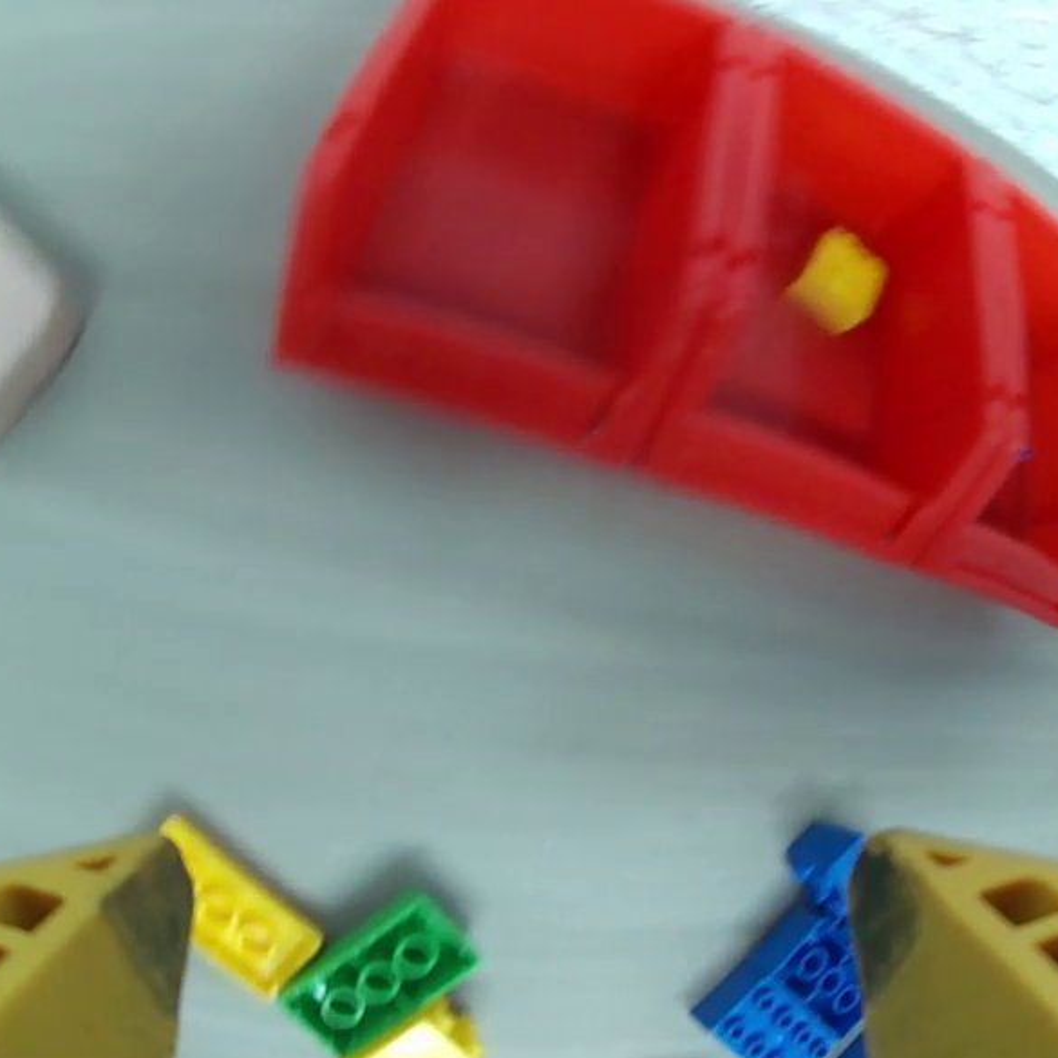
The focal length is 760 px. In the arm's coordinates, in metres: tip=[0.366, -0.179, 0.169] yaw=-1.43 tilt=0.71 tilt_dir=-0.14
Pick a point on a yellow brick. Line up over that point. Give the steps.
Yellow brick: at (838, 281)
Spot straight below the gripper: (396, 764)
Error right in the image ≈ 0.173 m
Error up in the image ≈ 0.188 m
Image right, in the arm's axes = (cos(yaw), sin(yaw)) = (cos(-1.43), sin(-1.43)) = (0.140, -0.990)
Image up, in the arm's axes = (-sin(yaw), cos(yaw)) = (0.990, 0.140)
Move = error right * image right + error up * image up = 0.173 * (0.140, -0.990) + 0.188 * (0.990, 0.140) = (0.210, -0.145) m
Target = tip + move = (0.366, -0.179) + (0.210, -0.145) = (0.576, -0.324) m
Distance to move = sqrt(0.210^2 + (-0.145)^2) = 0.255 m
Already lined up (within 0.02 m)? 0.255 >= 0.02, so no
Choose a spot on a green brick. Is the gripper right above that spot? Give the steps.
Green brick: at (380, 977)
Spot straight below the gripper: (396, 764)
Error right in the image ≈ -0.008 m
Error up in the image ≈ -0.075 m
Image right, in the arm's axes = (cos(yaw), sin(yaw)) = (cos(-1.43), sin(-1.43)) = (0.140, -0.990)
Image up, in the arm's axes = (-sin(yaw), cos(yaw)) = (0.990, 0.140)
Move = error right * image right + error up * image up = -0.008 * (0.140, -0.990) + (-0.075) * (0.990, 0.140) = (-0.075, -0.003) m
Target = tip + move = (0.366, -0.179) + (-0.075, -0.003) = (0.291, -0.182) m
Distance to move = sqrt((-0.075)^2 + (-0.003)^2) = 0.075 m
Lined up (within 0.02 m)? 0.075 >= 0.02, so no
